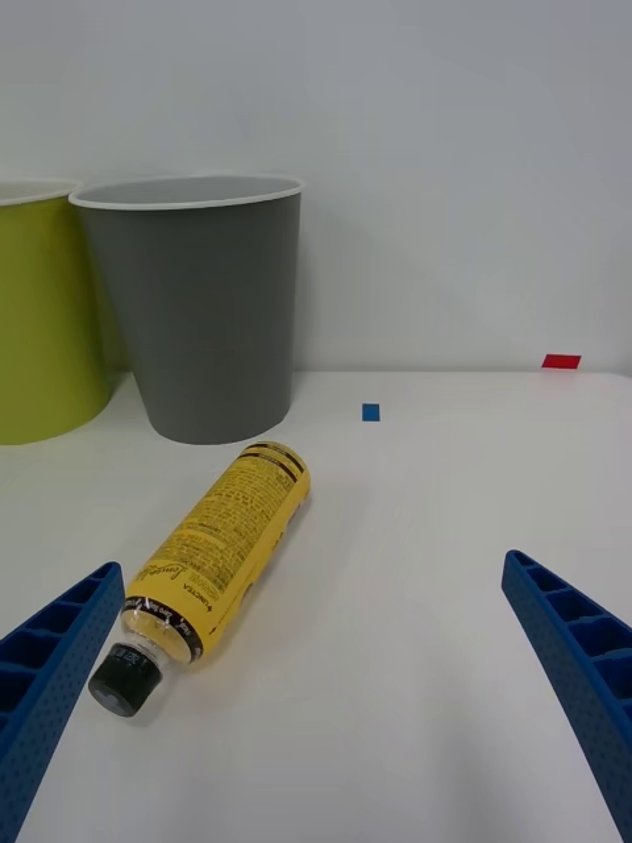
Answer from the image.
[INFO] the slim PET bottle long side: 20.6cm
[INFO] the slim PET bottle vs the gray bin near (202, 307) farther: the gray bin
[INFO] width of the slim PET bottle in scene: 6.2cm
